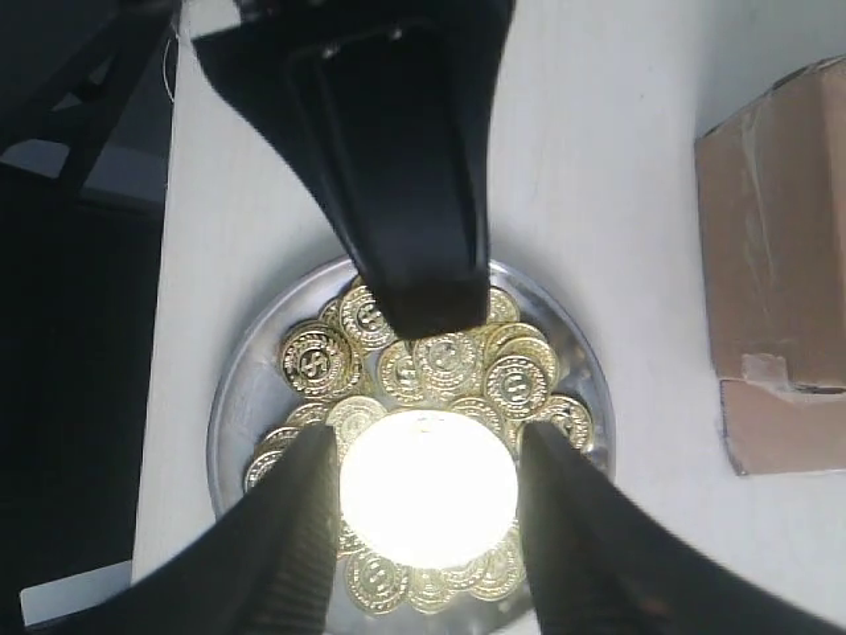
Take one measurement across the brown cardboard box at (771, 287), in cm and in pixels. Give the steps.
Actual size ≈ 19.6 cm
Edge pixels: (771, 90), (771, 471)
Apparent size = 471 − 90 = 381 px
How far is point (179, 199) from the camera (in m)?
0.34
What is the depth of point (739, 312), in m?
0.32
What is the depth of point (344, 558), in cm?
33.1
